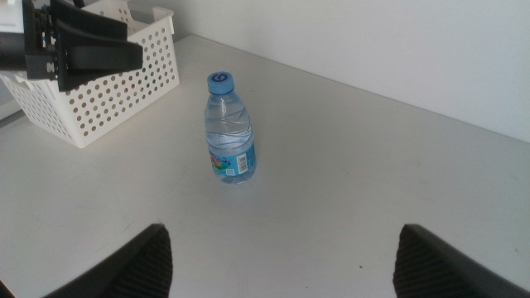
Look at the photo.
How far is the bottle from the end of the gripper fingers (m)? Digits only.
0.364

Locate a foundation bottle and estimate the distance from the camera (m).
No foundation bottle visible

